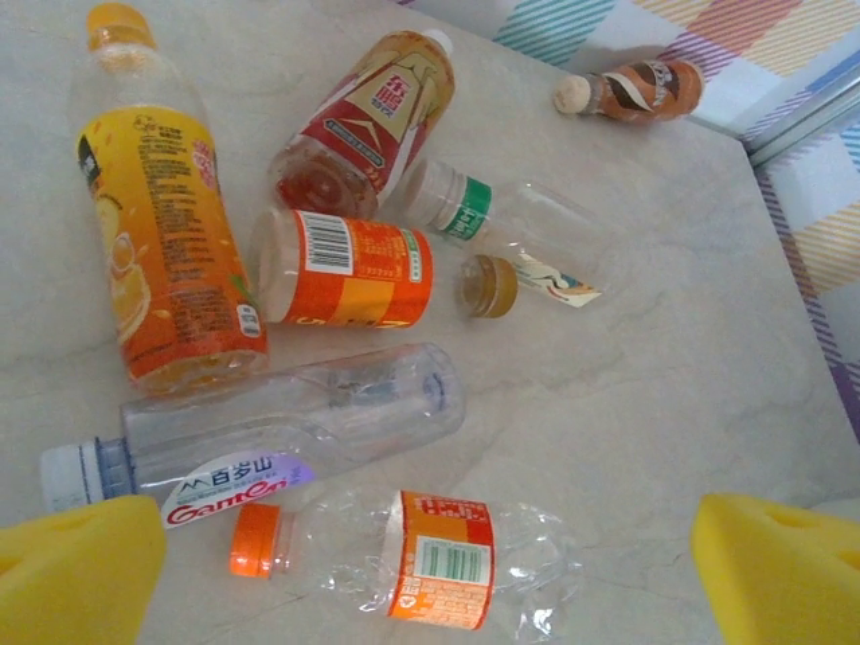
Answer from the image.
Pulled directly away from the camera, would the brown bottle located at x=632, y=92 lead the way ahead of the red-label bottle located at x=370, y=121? yes
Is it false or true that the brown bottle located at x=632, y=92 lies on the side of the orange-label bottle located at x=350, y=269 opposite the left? true
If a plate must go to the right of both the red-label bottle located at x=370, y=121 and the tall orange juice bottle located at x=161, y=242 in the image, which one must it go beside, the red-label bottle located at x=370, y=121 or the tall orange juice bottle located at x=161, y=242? the red-label bottle
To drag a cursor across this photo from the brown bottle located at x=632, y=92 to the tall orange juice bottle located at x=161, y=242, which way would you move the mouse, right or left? left
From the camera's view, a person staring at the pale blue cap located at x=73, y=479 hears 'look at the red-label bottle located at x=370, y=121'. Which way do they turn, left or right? right
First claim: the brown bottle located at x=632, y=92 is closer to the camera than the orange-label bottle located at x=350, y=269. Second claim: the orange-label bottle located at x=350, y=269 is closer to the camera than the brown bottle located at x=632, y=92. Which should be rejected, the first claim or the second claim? the first claim
